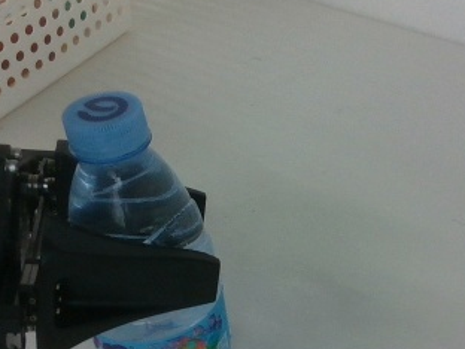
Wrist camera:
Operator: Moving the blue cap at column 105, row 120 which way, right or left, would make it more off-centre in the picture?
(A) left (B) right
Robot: (A)
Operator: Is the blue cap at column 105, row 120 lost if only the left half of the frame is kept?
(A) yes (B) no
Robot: (B)
